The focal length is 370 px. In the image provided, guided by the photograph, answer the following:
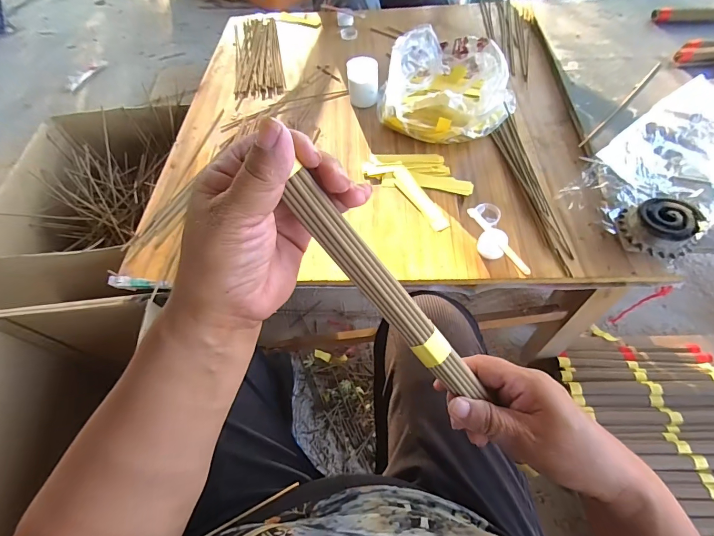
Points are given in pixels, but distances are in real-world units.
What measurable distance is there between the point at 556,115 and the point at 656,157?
180 mm

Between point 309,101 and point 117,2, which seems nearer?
point 309,101

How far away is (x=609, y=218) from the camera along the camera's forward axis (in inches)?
19.83

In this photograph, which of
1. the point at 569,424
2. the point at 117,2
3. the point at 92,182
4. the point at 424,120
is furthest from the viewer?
the point at 117,2

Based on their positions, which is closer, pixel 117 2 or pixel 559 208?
pixel 559 208

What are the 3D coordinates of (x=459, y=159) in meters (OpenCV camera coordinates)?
(0.169, -0.178, 0.605)

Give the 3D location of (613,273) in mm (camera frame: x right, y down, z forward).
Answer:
(336, 8, 476)

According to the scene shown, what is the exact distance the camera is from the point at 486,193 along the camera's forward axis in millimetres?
564

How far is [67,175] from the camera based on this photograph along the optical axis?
0.765m

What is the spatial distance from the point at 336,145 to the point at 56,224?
61.5 cm

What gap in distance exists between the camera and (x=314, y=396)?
2.730 ft

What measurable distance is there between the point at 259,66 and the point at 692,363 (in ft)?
3.641

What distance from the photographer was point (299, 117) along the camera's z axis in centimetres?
68.8

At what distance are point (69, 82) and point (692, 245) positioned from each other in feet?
6.751

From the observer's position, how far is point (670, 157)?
53.1cm

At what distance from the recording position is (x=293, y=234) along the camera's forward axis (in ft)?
0.739

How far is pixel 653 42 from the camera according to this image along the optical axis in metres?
0.725

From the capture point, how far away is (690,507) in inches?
22.53

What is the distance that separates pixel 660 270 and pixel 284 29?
0.888 m

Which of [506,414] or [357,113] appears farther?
[357,113]

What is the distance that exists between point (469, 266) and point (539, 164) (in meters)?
0.230

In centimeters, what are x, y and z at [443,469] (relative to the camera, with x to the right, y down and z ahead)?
(9.2, 21.4, 38.5)

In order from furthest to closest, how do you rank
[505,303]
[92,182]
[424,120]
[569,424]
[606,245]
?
1. [505,303]
2. [92,182]
3. [424,120]
4. [606,245]
5. [569,424]
